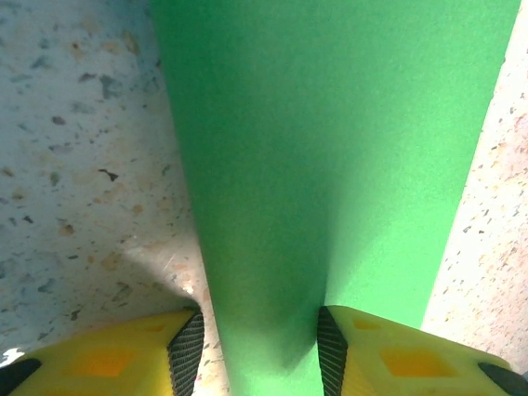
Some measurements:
fingertip aim correction toward the paper at 326,134 - right 1.5 cm, up 4.7 cm
fingers to the paper at 326,134 forward along the gripper's pointing direction - 1.0 cm
